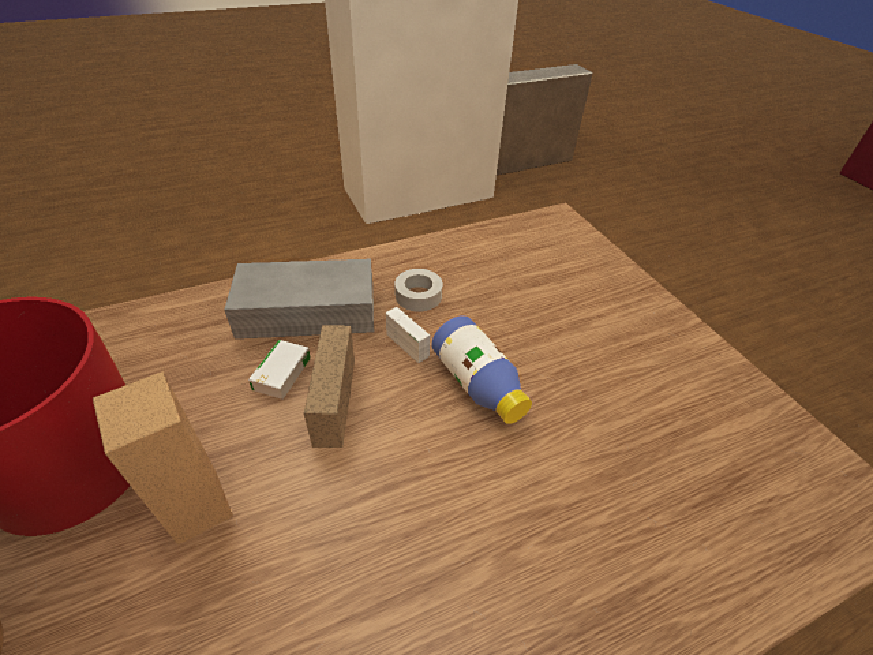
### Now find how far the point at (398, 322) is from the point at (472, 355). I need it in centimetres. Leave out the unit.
9.0

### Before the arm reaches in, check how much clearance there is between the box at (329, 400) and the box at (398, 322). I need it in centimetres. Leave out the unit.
4.8

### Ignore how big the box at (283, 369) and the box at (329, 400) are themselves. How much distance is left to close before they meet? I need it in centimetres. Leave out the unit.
1.8

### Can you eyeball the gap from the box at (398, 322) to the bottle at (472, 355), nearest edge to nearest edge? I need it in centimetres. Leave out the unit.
0.5

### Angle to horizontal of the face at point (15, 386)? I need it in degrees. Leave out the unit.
86

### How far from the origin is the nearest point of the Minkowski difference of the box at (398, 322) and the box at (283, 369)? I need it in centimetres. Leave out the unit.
8.3

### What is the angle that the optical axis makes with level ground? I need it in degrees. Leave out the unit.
45

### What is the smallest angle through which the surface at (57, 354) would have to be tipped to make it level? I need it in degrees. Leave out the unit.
87

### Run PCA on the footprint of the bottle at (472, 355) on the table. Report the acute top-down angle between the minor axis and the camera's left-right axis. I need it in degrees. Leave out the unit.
33

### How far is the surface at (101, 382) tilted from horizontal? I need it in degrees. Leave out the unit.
88

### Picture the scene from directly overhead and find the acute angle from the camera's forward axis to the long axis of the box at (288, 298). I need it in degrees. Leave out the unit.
82

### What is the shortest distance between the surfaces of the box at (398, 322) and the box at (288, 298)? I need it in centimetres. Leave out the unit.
1.4

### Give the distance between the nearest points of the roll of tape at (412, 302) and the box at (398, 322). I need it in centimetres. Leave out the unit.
3.3

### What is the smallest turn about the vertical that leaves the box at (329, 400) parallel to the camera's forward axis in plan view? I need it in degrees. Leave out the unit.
3

